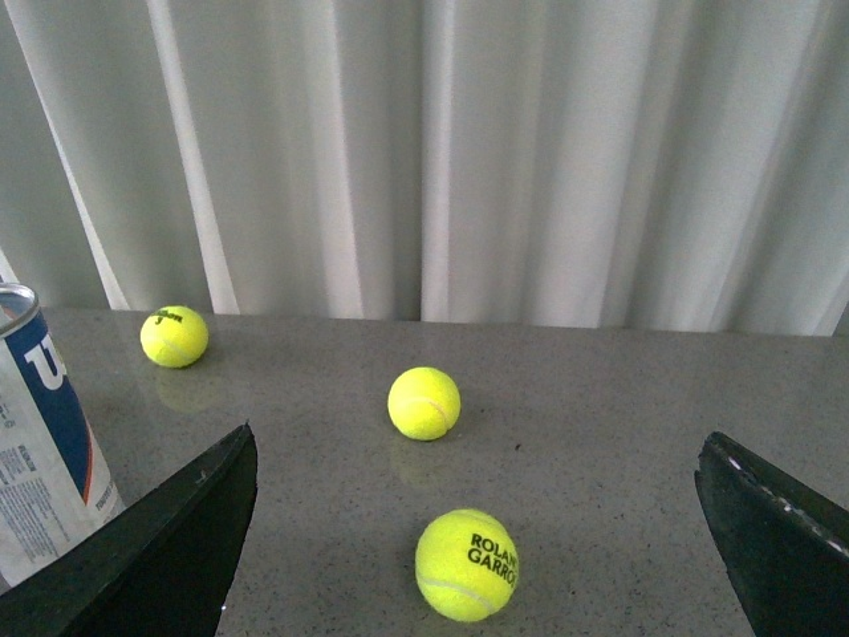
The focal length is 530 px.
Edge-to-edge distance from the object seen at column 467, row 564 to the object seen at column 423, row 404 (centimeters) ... 12.9 centimeters
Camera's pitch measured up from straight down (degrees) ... 62°
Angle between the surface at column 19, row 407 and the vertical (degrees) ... 2°
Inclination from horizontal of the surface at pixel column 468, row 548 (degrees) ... 16°
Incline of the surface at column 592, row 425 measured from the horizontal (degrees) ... 0°
